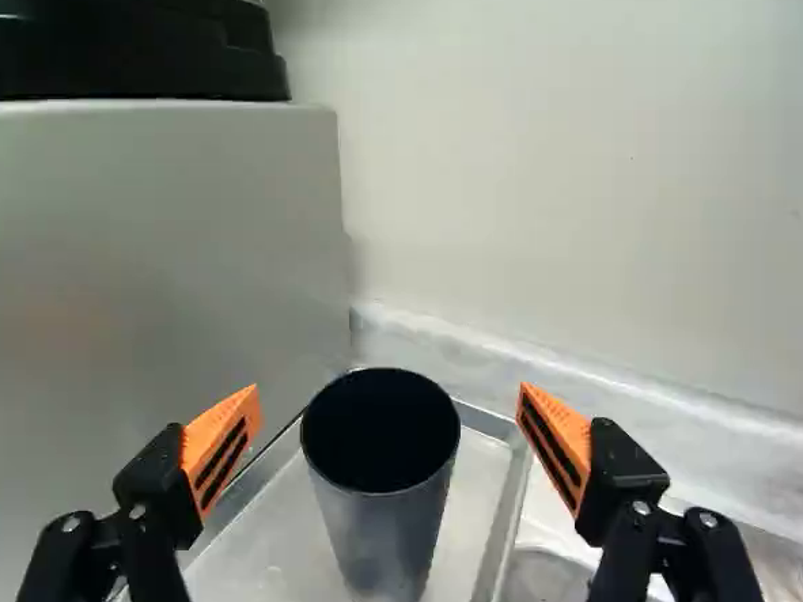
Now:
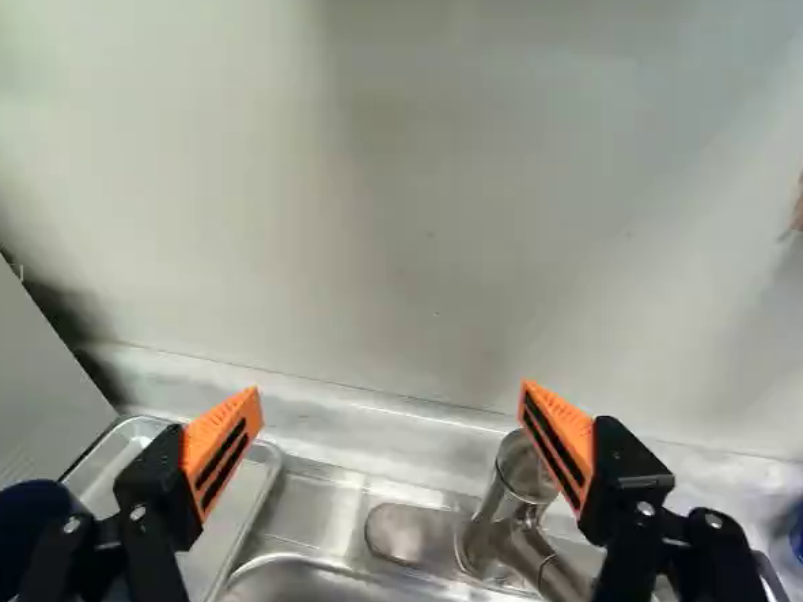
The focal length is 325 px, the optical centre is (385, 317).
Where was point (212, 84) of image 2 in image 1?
out of view
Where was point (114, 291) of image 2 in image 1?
[386, 239]
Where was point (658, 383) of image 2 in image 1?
out of view
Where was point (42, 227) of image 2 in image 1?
[346, 170]
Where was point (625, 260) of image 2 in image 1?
out of view
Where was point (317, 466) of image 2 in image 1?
hidden
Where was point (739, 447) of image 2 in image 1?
out of view
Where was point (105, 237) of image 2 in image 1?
[409, 178]
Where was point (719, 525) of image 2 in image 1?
on the gripper
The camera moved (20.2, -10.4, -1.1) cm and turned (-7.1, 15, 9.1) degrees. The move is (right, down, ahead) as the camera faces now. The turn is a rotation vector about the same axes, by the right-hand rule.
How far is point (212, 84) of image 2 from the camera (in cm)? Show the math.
In image 1: out of view, so can't triangulate
Depth: about 23.0 cm
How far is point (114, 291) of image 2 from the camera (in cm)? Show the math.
In image 1: (386, 239)
Lens distortion: small
Corrected for the turn = (386, 239) rotated by (7.1, -15, -9.1) degrees = (280, 199)
Disparity in x = 280 - 114 = 166 px
Pixels from centre = 280 - 385 = -105 px
Depth = (focal length * move right - pixels from centre * move ahead) / disparity = (325 * 20.2 - (-105) * (-1.1)) / 166 = (6565 - 115.5) / 166 = 6449.5 / 166 = 38.9 cm
